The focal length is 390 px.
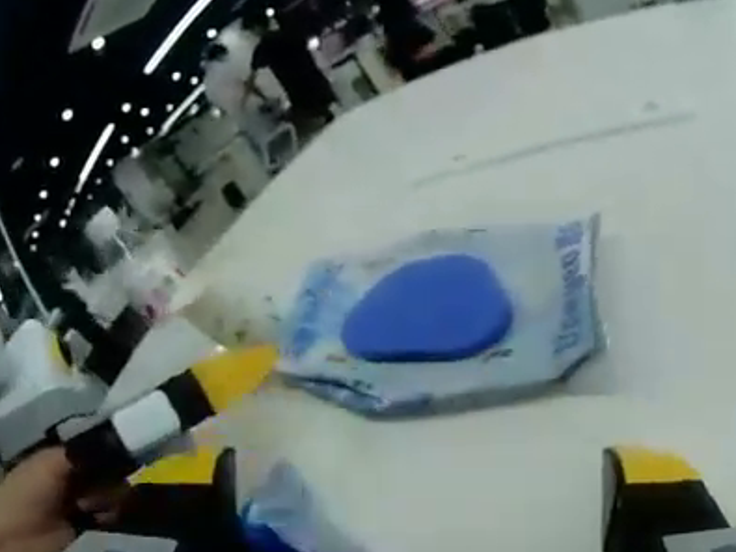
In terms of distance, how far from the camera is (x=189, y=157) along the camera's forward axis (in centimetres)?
472.0

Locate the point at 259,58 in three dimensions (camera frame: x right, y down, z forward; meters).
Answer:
(-0.963, -1.831, 2.912)

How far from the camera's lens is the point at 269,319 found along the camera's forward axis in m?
0.292

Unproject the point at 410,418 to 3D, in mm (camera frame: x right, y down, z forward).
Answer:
(20, 70, 185)

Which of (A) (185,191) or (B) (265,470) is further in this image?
(A) (185,191)

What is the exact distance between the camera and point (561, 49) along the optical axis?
0.528 meters

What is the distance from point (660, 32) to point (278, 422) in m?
0.697

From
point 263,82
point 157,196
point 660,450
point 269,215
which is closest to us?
point 660,450

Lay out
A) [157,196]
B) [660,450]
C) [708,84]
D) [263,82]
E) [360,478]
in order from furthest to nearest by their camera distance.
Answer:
[157,196], [263,82], [708,84], [360,478], [660,450]

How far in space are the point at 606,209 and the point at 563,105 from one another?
209 mm

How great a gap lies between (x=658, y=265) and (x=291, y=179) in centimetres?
68.8

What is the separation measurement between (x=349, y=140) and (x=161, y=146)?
493.2 cm

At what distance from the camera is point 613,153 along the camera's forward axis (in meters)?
0.245

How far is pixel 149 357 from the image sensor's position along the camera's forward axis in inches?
19.39

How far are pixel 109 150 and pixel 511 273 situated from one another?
5.671 metres

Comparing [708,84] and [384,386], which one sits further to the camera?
[708,84]

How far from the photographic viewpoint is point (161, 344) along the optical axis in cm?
49.8

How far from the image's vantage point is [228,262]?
57.6 centimetres

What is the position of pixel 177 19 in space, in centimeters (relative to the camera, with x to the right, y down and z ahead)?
(-230.3, -294.1, 348.8)

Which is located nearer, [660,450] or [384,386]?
[660,450]

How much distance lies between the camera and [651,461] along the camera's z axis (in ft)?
0.246

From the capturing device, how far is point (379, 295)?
0.835 feet

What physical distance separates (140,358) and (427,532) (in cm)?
52.2
